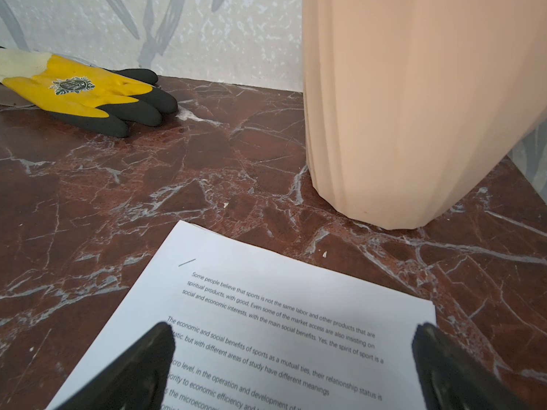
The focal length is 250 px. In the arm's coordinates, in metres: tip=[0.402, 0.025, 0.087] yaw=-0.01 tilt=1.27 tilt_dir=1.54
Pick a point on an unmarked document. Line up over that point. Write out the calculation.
Unmarked document: pixel (283, 275)
Spot straight below the gripper: (285, 381)
Gap right in the picture: about -0.004 m
Gap up in the picture: about 0.064 m
Picture right, in the arm's axes = (cos(yaw), sin(yaw)) = (cos(-0.01), sin(-0.01)) = (1.000, -0.010)
Picture up, in the arm's axes = (-sin(yaw), cos(yaw)) = (0.010, 1.000)
Move = gap right * picture right + gap up * picture up = -0.004 * (1.000, -0.010) + 0.064 * (0.010, 1.000) = (-0.003, 0.064) m
Goal = tip + move = (0.402, 0.025) + (-0.003, 0.064) = (0.399, 0.089) m
Distance to move = sqrt((-0.003)^2 + 0.064^2) = 0.064 m
Lined up to begin with (within 0.02 m)? 0.064 >= 0.02, so no
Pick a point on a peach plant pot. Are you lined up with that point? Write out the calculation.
Peach plant pot: pixel (424, 104)
Spot straight below the gripper: (285, 381)
Gap right in the picture: about 0.066 m
Gap up in the picture: about 0.093 m
Picture right, in the arm's axes = (cos(yaw), sin(yaw)) = (cos(-0.01), sin(-0.01)) = (1.000, -0.010)
Picture up, in the arm's axes = (-sin(yaw), cos(yaw)) = (0.010, 1.000)
Move = gap right * picture right + gap up * picture up = 0.066 * (1.000, -0.010) + 0.093 * (0.010, 1.000) = (0.067, 0.092) m
Goal = tip + move = (0.402, 0.025) + (0.067, 0.092) = (0.469, 0.117) m
Distance to move = sqrt(0.067^2 + 0.092^2) = 0.114 m
Lined up (within 0.02 m)? 0.114 >= 0.02, so no
